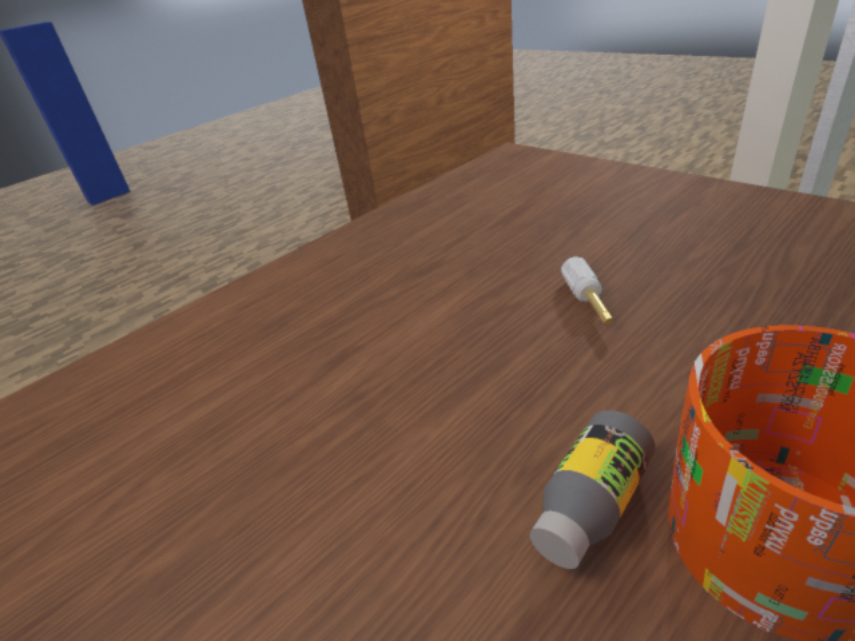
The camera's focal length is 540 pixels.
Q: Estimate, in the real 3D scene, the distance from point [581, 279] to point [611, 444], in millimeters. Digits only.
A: 219
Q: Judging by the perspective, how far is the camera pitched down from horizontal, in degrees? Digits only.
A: 36
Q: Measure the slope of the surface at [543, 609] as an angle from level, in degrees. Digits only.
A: 0
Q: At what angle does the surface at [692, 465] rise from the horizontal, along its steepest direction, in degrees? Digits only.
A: 88
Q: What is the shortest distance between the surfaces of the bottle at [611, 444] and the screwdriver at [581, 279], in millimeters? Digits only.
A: 130
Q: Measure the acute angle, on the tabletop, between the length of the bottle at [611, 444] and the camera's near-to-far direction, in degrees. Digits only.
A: 43
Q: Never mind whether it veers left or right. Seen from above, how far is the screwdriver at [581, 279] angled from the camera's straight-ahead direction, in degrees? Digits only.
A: 1
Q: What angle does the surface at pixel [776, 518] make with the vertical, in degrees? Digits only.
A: 1
